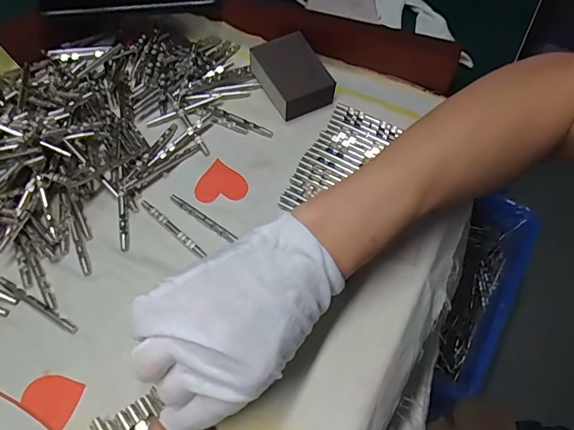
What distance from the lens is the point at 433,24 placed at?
44.2 cm

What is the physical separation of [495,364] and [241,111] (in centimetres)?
51.7

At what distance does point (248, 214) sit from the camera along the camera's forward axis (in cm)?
32.7

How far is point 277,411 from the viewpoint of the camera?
24.7cm

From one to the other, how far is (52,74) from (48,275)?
0.19 metres

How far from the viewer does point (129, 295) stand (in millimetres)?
291

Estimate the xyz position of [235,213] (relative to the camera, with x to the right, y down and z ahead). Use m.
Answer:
(-0.038, -0.001, 0.328)

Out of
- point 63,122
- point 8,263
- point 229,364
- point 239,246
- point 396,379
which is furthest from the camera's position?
point 63,122

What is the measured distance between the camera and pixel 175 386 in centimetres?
21.3

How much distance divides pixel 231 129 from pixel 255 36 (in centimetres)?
10.4

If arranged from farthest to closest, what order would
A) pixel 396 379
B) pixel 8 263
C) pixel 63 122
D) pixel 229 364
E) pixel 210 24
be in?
pixel 210 24
pixel 63 122
pixel 8 263
pixel 396 379
pixel 229 364

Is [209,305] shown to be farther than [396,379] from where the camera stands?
No

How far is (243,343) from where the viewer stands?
0.20 meters

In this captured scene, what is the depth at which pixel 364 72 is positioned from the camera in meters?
0.40

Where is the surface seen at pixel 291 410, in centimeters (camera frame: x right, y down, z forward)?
(0.2, 10.9, 24.7)

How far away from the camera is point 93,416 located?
0.25 m

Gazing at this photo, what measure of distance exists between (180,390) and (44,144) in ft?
0.74

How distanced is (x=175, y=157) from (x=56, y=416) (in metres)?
0.19

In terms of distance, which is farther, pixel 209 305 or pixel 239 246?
pixel 239 246

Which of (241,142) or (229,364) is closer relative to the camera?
(229,364)

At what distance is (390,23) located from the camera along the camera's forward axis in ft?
1.49

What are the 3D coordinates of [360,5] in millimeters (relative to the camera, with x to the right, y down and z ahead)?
(76, -217, 460)

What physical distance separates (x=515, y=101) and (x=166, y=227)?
0.25 metres
